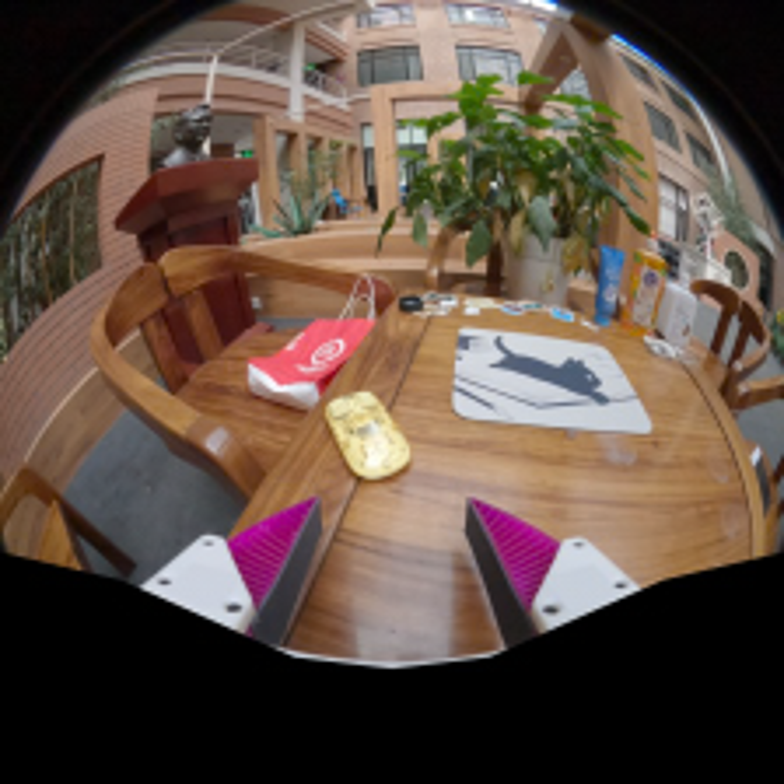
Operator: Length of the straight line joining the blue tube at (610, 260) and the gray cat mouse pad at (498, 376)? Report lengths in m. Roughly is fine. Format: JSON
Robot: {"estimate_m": 0.36}
